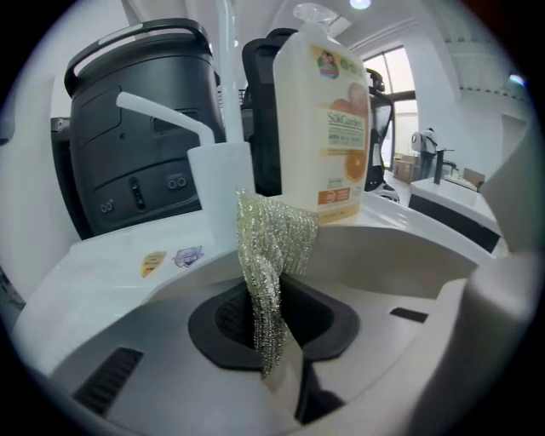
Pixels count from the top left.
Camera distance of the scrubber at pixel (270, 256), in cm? 8 cm
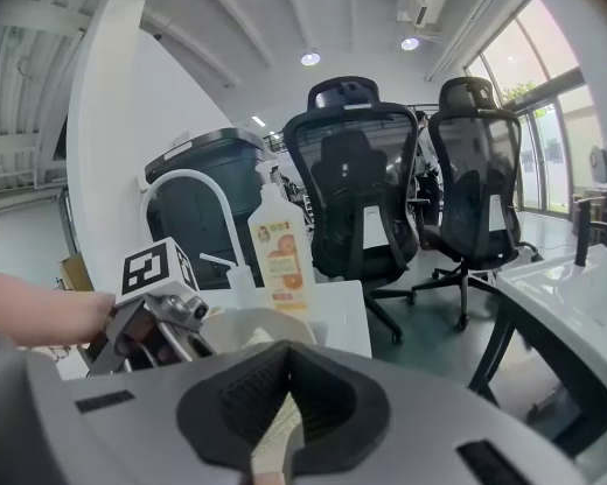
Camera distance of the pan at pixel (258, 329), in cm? 32 cm
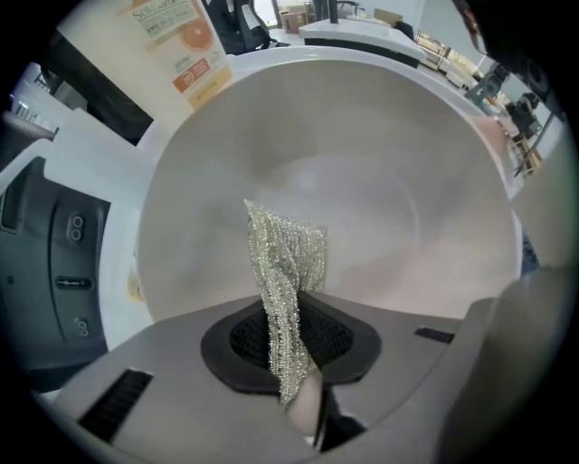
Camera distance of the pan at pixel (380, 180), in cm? 14 cm
